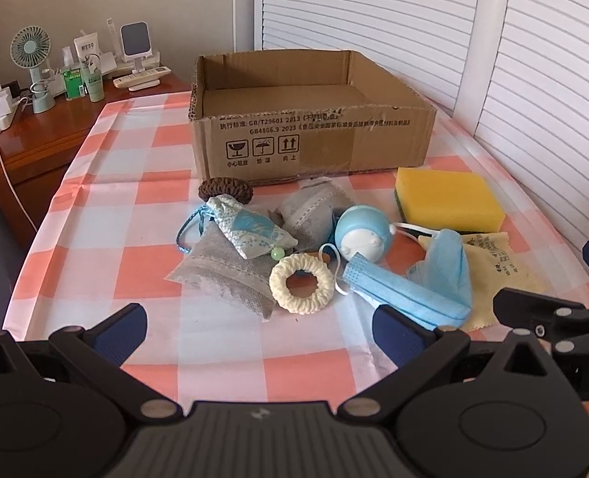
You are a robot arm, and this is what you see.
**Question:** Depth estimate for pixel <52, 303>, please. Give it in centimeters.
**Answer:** I'd estimate 22.5 cm.

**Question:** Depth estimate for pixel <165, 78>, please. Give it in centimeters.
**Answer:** I'd estimate 71.4 cm.

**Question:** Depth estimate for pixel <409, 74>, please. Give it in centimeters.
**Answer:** I'd estimate 60.6 cm.

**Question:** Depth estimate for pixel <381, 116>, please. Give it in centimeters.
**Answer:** I'd estimate 31.9 cm.

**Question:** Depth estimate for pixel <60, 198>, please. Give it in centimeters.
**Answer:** I'd estimate 31.6 cm.

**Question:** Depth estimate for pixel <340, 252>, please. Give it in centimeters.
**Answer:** I'd estimate 26.6 cm.

